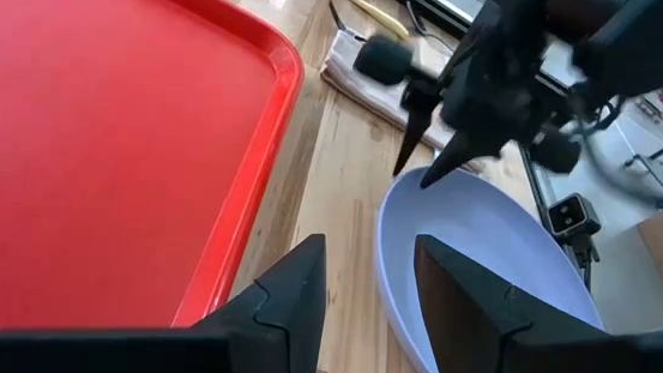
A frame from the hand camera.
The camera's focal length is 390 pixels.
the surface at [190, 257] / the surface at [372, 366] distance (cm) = 14.4
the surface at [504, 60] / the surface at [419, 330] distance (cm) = 21.2
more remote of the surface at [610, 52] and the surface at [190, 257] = surface at [190, 257]
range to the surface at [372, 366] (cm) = 26.7
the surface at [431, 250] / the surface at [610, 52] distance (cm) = 18.1
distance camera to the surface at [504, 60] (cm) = 27.1
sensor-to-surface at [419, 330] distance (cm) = 30.3
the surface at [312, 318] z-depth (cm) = 8.3
